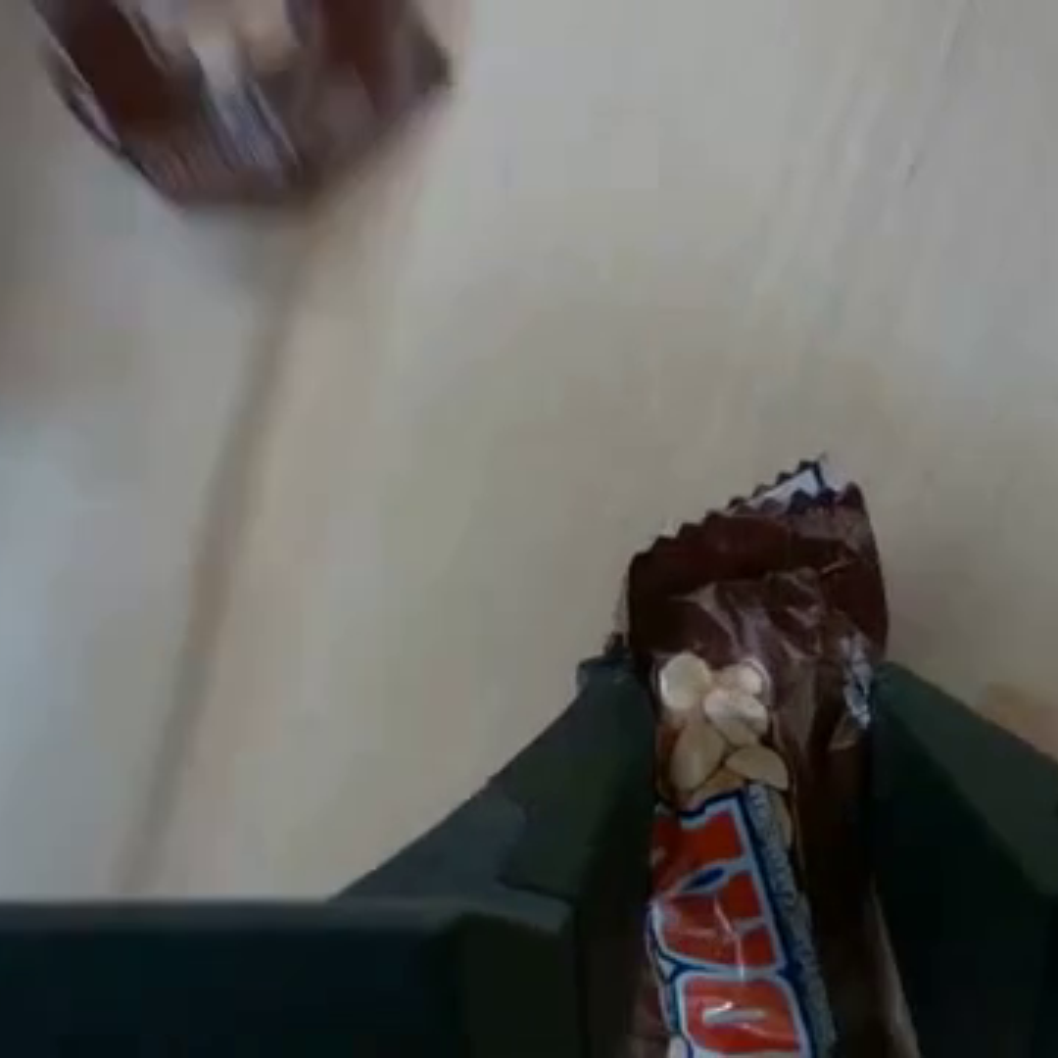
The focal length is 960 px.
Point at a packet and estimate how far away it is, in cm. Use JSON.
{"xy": [236, 92], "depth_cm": 11.6}
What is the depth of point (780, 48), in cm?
12.0
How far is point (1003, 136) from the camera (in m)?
0.117
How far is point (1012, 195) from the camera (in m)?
0.117
